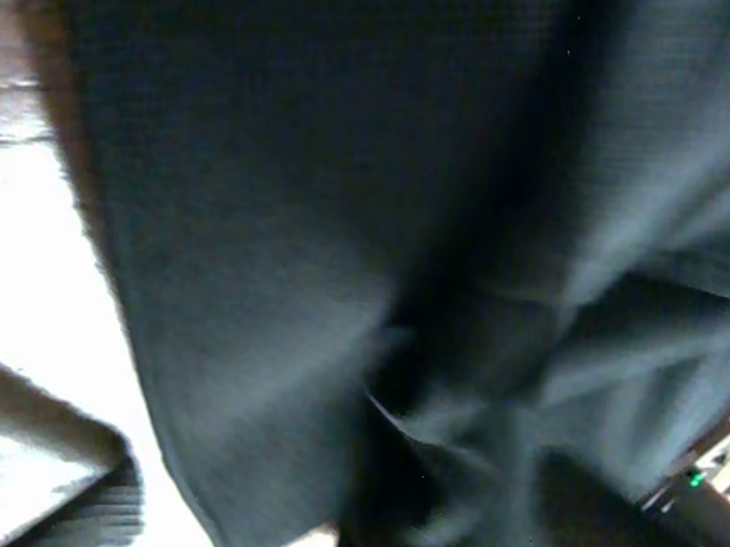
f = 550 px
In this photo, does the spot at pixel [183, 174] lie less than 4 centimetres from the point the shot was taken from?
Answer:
No.
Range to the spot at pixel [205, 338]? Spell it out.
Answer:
Eight centimetres.
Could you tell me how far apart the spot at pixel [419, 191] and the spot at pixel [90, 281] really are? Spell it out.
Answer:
Five centimetres.
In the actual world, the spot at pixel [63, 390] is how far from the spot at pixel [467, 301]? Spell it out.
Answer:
Seven centimetres.
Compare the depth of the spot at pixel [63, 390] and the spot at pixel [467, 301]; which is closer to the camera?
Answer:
The spot at pixel [63, 390].
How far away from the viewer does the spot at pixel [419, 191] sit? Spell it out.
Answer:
Nine centimetres.
